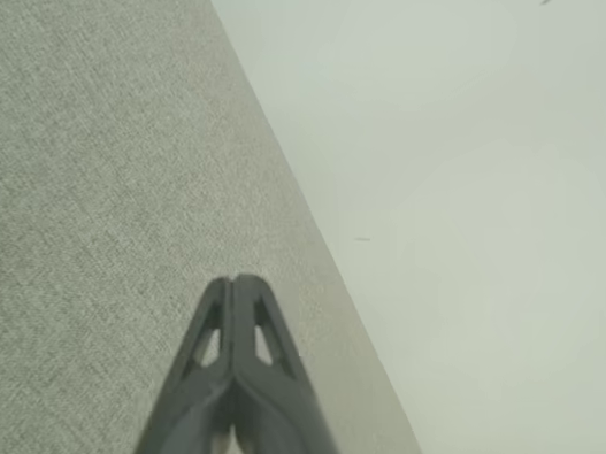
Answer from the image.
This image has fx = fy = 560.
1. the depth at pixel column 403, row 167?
Relative to the camera, pixel column 403, row 167 sits at a depth of 0.586 m.
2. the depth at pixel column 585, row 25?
Relative to the camera, pixel column 585, row 25 sits at a depth of 0.525 m.
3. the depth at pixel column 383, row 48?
Relative to the camera, pixel column 383, row 48 sits at a depth of 0.581 m.
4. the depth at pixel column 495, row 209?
Relative to the camera, pixel column 495, row 209 sits at a depth of 0.582 m.
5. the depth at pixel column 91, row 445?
Relative to the camera, pixel column 91, row 445 sits at a depth of 0.173 m.
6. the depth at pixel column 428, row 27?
Relative to the camera, pixel column 428, row 27 sits at a depth of 0.570 m.
